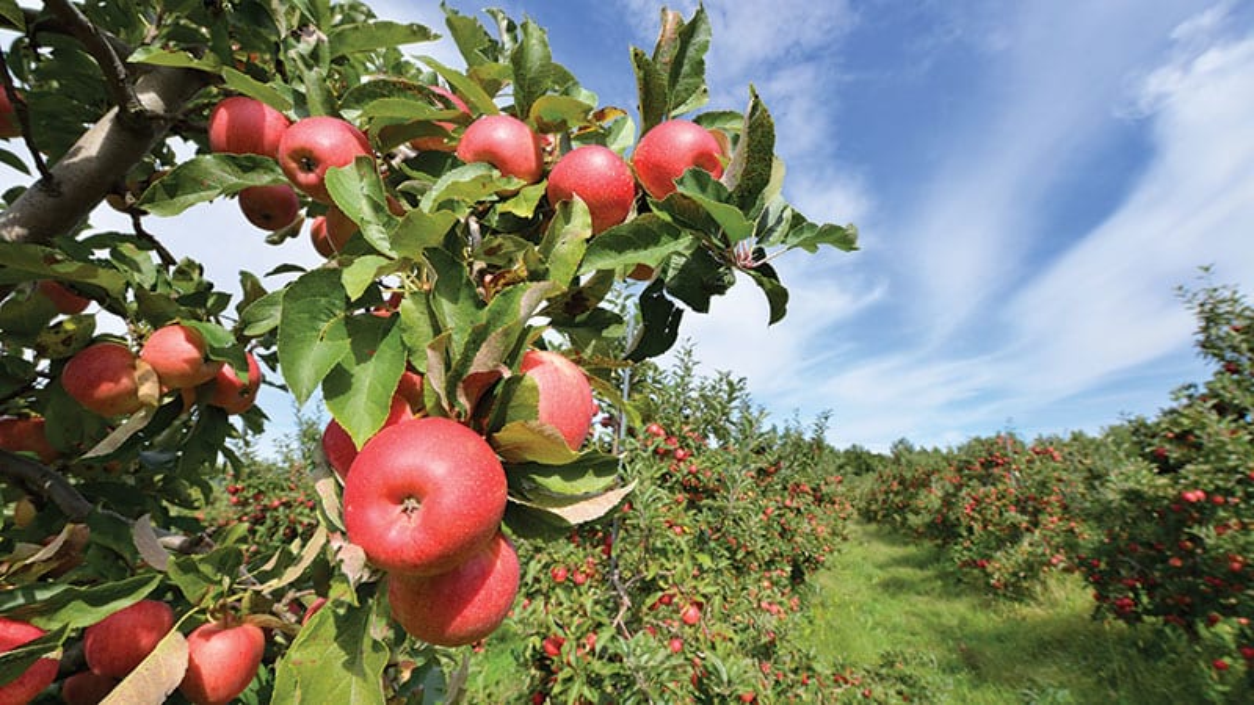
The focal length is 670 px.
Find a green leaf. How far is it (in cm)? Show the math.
Pixel: (209, 180)
Endpoints: (137, 204), (278, 163)
Apparent size = √((278 − 137)² + (204 − 163)²) = 147 px
Real size ≈ 9.6 cm
Depth = focal length × real size ÷ apparent size = 670 × 9.6 ÷ 147 = 43.8 cm
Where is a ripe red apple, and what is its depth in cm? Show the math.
Pixel: (424, 495)
Endpoints: (351, 541), (494, 451)
Apparent size = √((494 − 351)² + (541 − 451)²) = 169 px
Real size ≈ 7.7 cm
Depth = focal length × real size ÷ apparent size = 670 × 7.7 ÷ 169 = 30.5 cm
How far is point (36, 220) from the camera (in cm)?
56.3
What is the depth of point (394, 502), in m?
0.311
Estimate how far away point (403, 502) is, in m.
0.311
